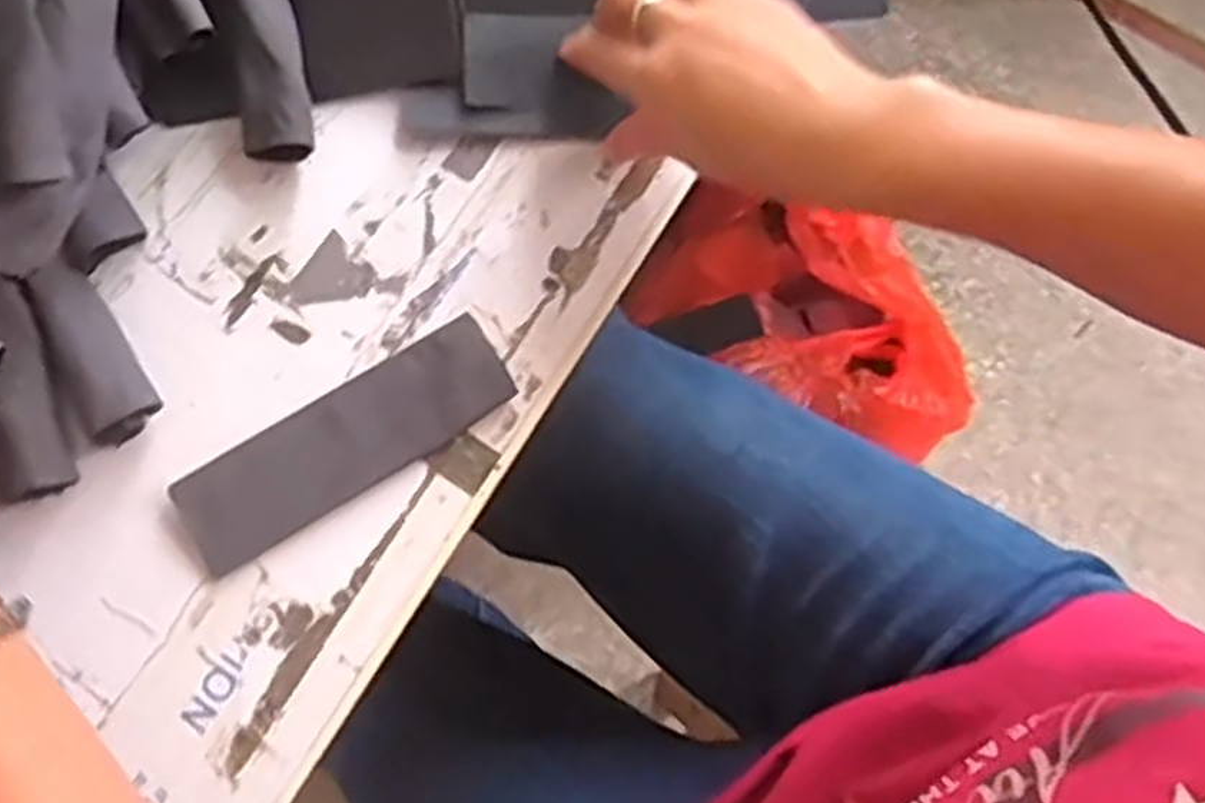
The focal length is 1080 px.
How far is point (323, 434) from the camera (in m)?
0.461
